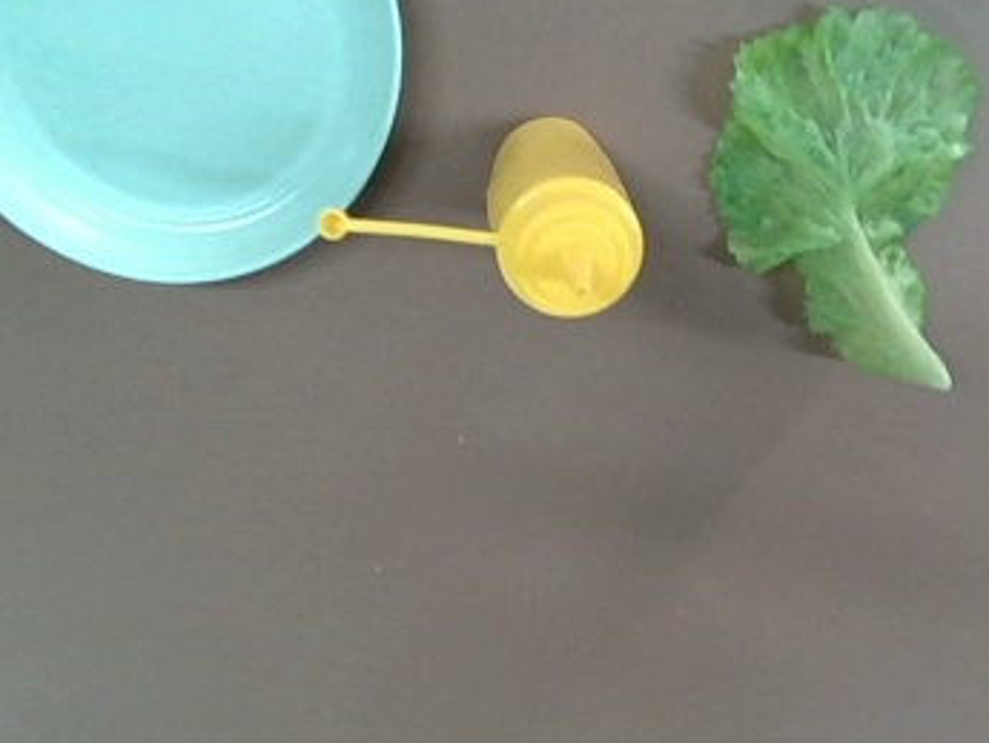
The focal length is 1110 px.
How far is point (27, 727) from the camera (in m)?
0.59
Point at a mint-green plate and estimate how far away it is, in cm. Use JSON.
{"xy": [153, 18], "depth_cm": 45.8}
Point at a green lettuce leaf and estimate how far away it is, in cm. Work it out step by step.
Position in the image: (844, 159)
Edges: (823, 340), (854, 9)
Size in pixels = √((854 - 823)² + (340 - 9)²) = 332 px
Physical size ≈ 14.4 cm
Depth = focal length · physical size / size in pixels = 1110 · 14.4 / 332 = 48.1 cm
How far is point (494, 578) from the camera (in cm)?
56.9
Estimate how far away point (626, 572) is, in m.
0.57
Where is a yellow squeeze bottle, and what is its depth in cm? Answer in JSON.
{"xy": [566, 219], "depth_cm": 35.2}
